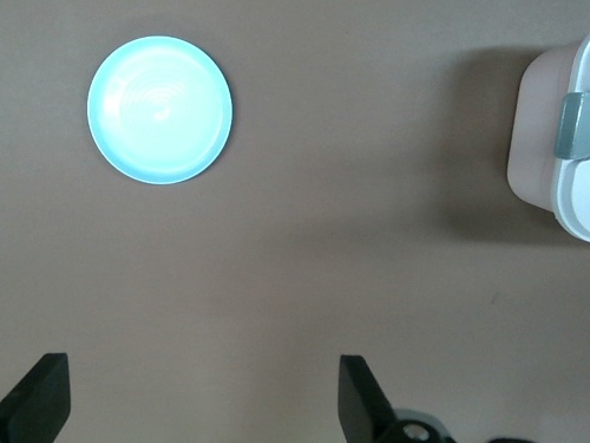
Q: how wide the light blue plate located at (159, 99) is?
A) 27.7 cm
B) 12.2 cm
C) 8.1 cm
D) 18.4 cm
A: D
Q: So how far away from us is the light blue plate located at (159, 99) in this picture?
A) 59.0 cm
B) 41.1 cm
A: A
